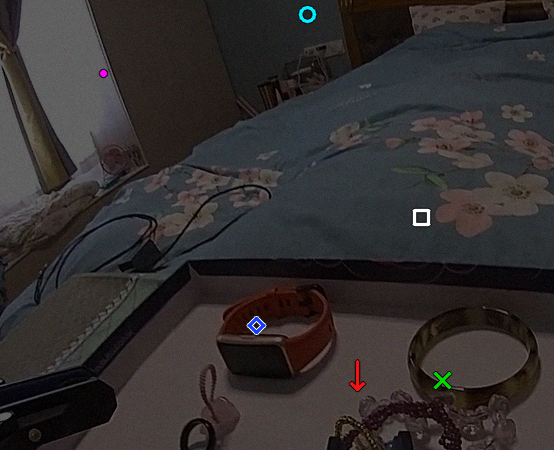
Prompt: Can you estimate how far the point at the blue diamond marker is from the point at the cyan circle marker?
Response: around 250.3 centimetres

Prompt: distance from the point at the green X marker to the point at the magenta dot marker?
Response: around 258.3 centimetres

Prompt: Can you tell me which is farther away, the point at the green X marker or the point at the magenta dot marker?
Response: the point at the magenta dot marker

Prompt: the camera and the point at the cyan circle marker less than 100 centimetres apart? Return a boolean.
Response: false

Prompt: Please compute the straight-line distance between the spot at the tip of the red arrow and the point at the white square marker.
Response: around 28.4 centimetres

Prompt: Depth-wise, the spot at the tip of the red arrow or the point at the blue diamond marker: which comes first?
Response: the spot at the tip of the red arrow

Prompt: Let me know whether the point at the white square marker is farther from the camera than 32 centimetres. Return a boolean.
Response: true

